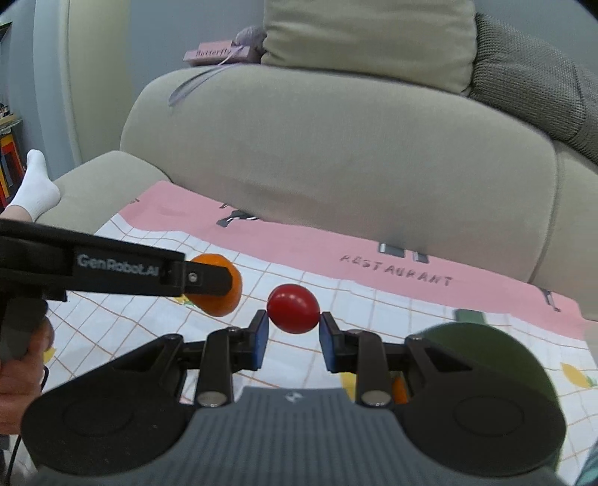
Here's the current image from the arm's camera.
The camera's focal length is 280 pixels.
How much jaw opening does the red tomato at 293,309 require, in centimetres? around 2.7 centimetres
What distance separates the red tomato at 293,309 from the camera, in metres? around 0.134 metres
